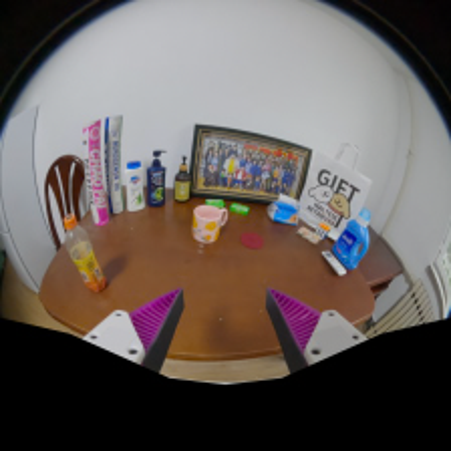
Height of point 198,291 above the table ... 0.0 centimeters
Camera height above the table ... 39.2 centimeters
